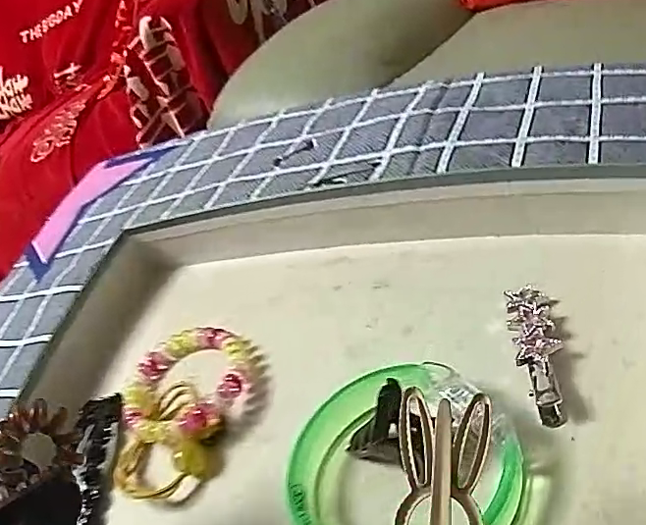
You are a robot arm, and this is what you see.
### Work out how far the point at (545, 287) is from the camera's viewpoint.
22.6cm

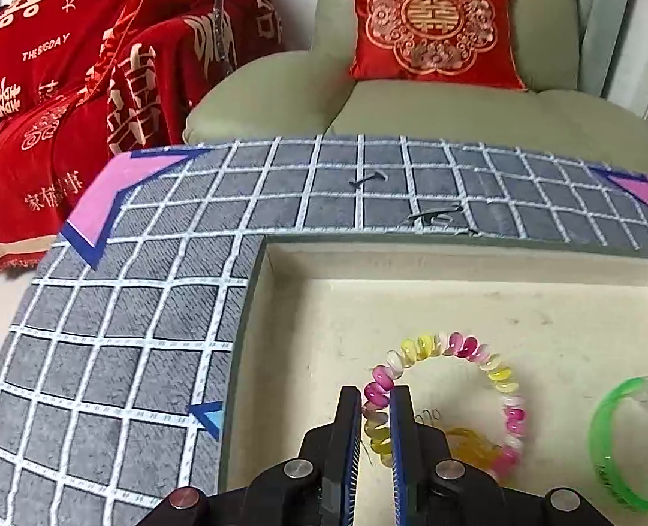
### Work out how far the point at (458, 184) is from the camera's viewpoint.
27.7cm

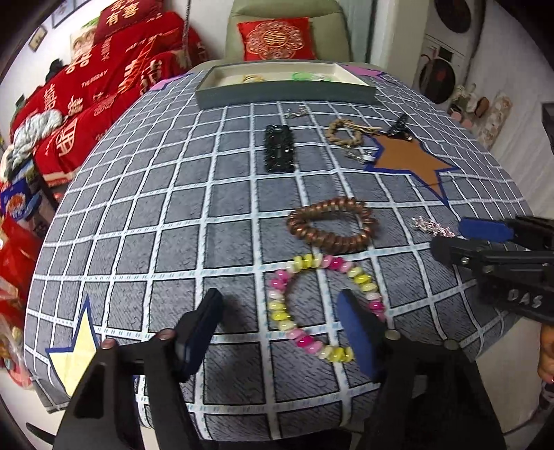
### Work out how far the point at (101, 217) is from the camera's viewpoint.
16.1cm

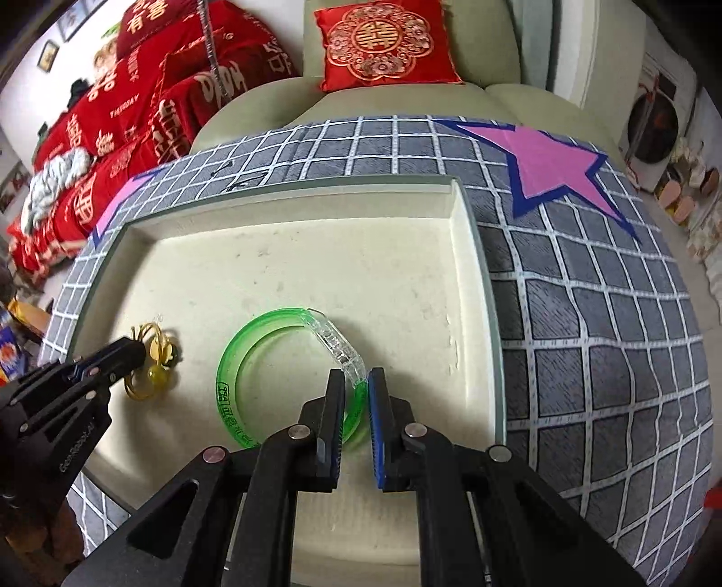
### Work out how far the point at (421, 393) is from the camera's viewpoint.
12.6cm

